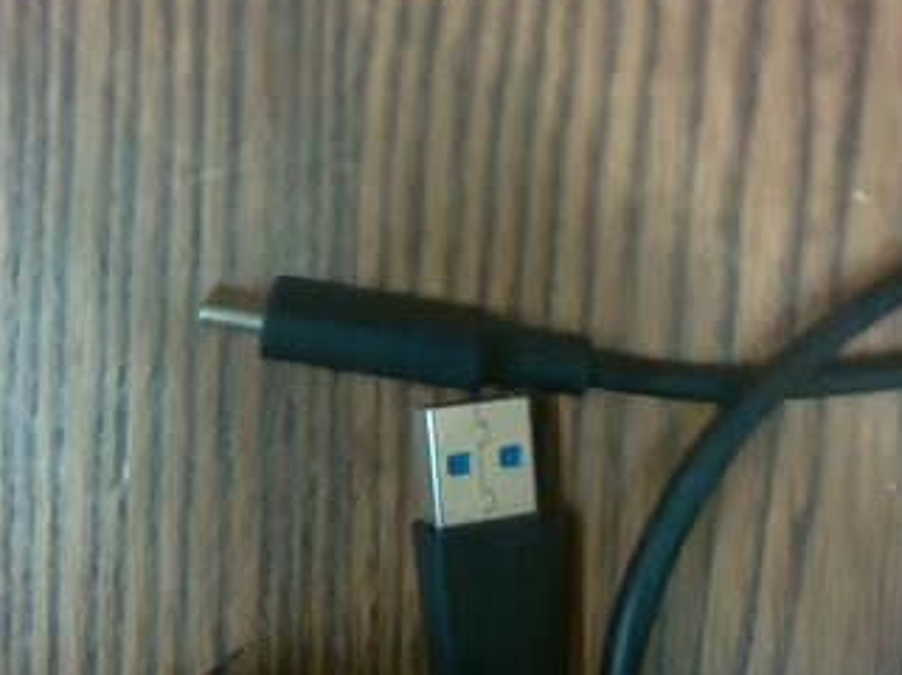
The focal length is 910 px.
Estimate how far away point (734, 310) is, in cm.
10.4
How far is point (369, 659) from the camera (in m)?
0.106
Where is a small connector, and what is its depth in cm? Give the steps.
Position in the image: (476, 437)
Edge pixels: (471, 402), (484, 519)
Apparent size = √((484 - 471)² + (519 - 402)²) = 118 px
Actual size ≈ 1.3 cm
Depth = focal length · actual size / apparent size = 910 · 1.3 / 118 = 10.0 cm
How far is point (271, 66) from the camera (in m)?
0.104
